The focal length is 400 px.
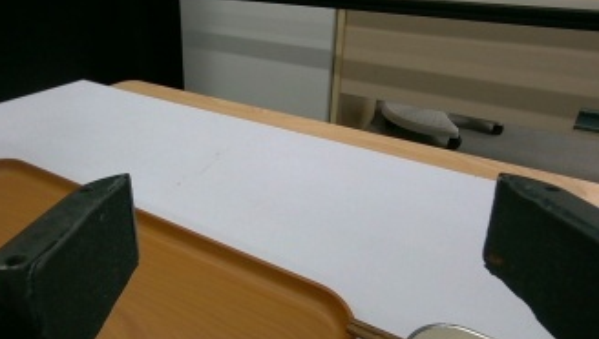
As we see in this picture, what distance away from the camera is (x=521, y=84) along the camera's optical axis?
1.242 metres

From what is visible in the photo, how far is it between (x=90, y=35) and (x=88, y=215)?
148.0 centimetres

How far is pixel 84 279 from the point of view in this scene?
0.069m

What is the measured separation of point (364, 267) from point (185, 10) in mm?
1683

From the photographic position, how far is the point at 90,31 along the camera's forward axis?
129.7 cm

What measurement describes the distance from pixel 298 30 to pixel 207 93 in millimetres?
574

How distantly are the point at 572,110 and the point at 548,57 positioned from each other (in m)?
0.176

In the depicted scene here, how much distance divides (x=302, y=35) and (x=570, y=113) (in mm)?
904

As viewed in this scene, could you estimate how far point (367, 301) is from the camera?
0.827ft

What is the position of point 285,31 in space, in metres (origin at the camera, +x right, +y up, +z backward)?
(-0.054, 0.527, -1.505)

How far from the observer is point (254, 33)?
61.95 inches

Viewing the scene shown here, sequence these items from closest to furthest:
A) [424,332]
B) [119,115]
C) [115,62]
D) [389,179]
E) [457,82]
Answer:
[424,332] < [389,179] < [119,115] < [457,82] < [115,62]

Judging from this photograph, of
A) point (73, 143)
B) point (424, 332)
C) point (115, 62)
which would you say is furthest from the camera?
point (115, 62)

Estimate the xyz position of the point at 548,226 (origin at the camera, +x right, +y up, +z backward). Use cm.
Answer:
(4.7, -1.1, -7.8)

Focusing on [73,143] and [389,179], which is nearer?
[389,179]

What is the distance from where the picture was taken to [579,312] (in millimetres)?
71

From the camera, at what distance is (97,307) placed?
0.241 feet

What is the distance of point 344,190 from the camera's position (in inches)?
14.50

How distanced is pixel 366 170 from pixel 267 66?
4.220 feet

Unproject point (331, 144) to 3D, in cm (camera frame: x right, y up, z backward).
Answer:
(3.6, 2.8, -45.5)

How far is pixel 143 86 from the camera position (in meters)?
0.662

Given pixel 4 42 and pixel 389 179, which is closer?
pixel 389 179

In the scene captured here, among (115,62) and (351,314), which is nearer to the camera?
(351,314)
